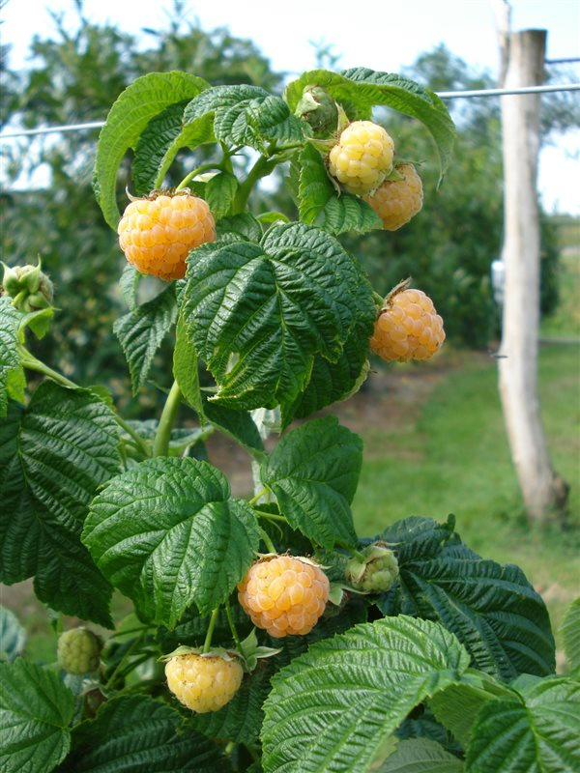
between the spot at pixel 28,566 and the serrated leaf located at 271,310 which is further from camera
A: the spot at pixel 28,566
B: the serrated leaf located at 271,310
Answer: A
What's the distance from my viewpoint to the ripe raspberry located at 164,232?
A: 30cm
B: 21cm
Answer: A
Camera-to-plant stem located at 166,421 range?
A: 12cm
B: 36cm
C: 21cm
Answer: B
How much distance lies between the serrated leaf located at 271,310 and the plant stem located at 166,421, point to point?
A: 5cm
B: 7cm
Answer: B
How far back from the lens is the spot at pixel 131,106?
A: 64cm
B: 46cm
C: 32cm
D: 23cm
Answer: C
how far away is the ripe raspberry located at 164,232 from the spot at pixel 150,124
A: 1cm
B: 2cm
C: 7cm
D: 4cm
Answer: D
How far does the spot at pixel 150,124 lie from the point of view of this shot?
A: 33cm
B: 55cm
Answer: A
